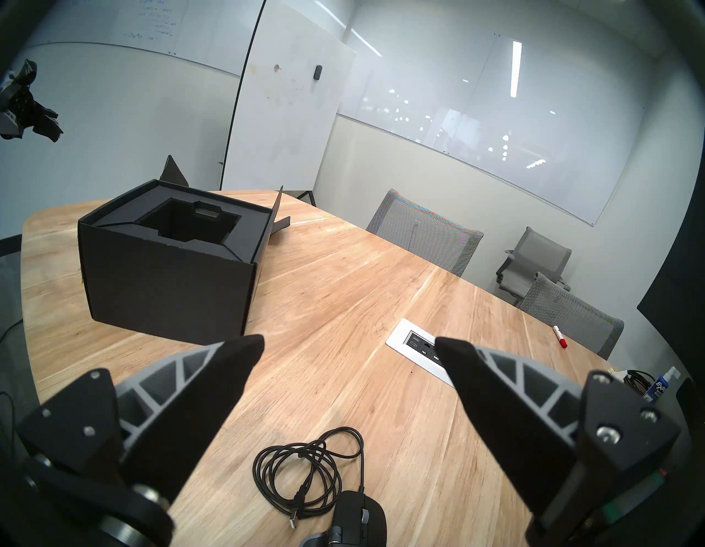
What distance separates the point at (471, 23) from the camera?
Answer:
Roughly 201.1cm.
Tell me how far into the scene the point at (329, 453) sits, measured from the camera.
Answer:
About 27.9cm.
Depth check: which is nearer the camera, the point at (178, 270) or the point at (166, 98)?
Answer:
That would be the point at (178, 270).
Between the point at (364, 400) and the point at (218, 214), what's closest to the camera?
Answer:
The nearer one is the point at (364, 400).
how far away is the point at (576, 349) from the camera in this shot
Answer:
About 81.4cm from the camera.
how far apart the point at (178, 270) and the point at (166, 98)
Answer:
Somewhere around 195.1cm.
